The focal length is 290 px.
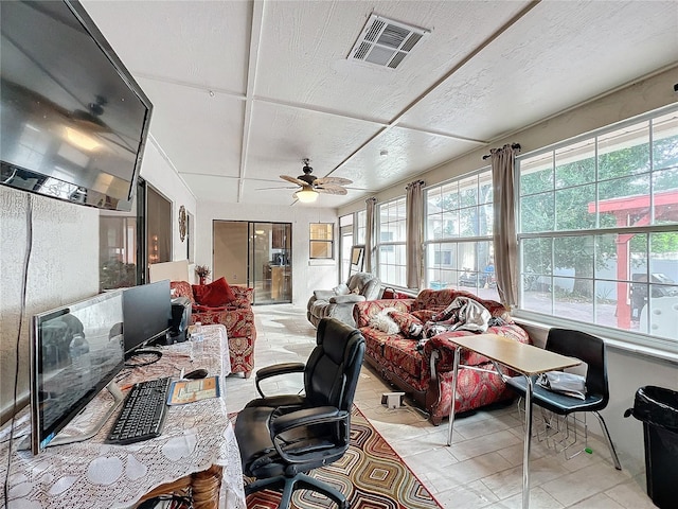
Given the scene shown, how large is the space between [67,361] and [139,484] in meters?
0.45

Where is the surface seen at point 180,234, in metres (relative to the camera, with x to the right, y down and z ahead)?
(-2.64, -0.33, 4.91)

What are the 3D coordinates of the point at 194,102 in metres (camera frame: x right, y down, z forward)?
(-1.15, -1.21, 2.33)

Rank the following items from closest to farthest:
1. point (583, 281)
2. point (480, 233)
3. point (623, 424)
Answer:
1. point (623, 424)
2. point (583, 281)
3. point (480, 233)

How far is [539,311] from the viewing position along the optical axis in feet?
9.57

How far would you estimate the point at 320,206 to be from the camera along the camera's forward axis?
7754 millimetres

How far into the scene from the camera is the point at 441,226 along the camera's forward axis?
4277mm

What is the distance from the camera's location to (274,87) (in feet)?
7.02

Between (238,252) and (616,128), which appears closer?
(616,128)

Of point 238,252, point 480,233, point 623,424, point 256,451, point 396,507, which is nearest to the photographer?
point 256,451

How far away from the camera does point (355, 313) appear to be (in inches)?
155

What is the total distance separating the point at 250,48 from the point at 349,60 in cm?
59

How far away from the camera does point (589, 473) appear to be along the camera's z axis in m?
1.87

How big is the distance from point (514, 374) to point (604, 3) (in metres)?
2.56

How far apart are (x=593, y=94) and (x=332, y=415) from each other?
2.96 meters

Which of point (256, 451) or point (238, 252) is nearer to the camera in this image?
point (256, 451)

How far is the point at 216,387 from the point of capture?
1291mm

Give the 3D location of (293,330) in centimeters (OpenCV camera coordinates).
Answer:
(-81, 136, 526)

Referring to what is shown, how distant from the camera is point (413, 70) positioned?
6.36 ft

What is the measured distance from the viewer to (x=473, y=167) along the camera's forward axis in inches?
141

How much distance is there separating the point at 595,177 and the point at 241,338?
3696mm

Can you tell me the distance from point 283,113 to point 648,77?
267cm

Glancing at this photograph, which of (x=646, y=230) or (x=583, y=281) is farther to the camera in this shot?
(x=583, y=281)
